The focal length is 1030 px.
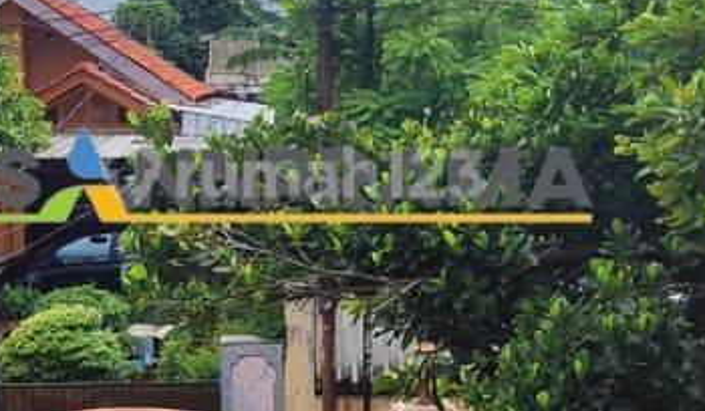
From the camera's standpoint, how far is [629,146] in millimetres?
3882

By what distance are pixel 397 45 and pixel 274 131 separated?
13.3ft

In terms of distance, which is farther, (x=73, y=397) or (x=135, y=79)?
(x=135, y=79)

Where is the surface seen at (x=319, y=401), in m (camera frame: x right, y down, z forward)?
(-0.26, 1.49, 7.87)

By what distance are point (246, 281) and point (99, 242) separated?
30.0 ft

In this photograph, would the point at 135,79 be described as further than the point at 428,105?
Yes

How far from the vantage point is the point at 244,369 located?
7997 millimetres

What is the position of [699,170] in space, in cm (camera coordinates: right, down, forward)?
(118, -12, 359)

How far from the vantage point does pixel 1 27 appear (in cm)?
1613

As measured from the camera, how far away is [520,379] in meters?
4.04

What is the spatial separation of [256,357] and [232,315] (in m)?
2.87

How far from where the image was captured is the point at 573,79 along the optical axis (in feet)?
14.9

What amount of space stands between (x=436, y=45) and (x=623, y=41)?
424cm

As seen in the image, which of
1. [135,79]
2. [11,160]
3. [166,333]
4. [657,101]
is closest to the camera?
[657,101]

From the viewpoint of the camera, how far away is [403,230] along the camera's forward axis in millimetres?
4487

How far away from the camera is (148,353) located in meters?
10.0

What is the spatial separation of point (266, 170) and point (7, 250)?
13.1 m

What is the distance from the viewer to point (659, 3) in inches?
177

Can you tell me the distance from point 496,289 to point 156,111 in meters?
1.74

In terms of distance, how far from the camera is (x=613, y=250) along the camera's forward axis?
4.29 meters

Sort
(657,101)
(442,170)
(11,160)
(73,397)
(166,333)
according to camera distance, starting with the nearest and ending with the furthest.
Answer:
(657,101) → (442,170) → (73,397) → (166,333) → (11,160)

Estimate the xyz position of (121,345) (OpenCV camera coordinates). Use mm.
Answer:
(-2204, 1335, 9793)

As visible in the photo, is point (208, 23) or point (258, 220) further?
point (208, 23)
